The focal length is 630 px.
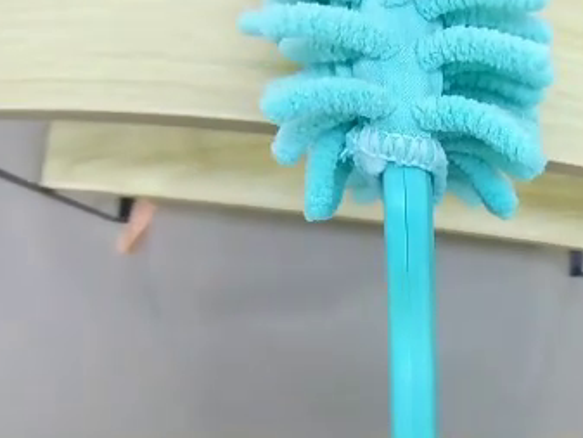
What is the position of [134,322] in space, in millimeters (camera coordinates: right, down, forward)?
(-140, 87, 536)

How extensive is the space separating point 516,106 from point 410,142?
3.0 cm

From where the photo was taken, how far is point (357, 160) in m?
0.133

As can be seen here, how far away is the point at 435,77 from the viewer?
0.130 m

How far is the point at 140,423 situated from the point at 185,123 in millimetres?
392

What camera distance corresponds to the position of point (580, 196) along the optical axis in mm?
356

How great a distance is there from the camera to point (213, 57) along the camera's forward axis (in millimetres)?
198

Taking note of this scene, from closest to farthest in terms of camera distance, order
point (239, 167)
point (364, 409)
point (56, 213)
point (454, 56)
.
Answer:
point (454, 56) → point (239, 167) → point (364, 409) → point (56, 213)

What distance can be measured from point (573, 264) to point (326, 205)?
43.7 cm

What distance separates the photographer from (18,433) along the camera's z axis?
21.01 inches

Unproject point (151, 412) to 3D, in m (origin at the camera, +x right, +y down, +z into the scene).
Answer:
(-0.126, 0.165, 0.524)

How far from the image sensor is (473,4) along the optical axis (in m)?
0.130

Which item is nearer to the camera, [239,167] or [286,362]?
[239,167]

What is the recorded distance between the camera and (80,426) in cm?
52.8

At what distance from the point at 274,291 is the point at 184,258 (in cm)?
8.4

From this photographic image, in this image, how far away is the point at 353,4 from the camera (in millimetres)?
140

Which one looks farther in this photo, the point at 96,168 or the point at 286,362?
the point at 286,362
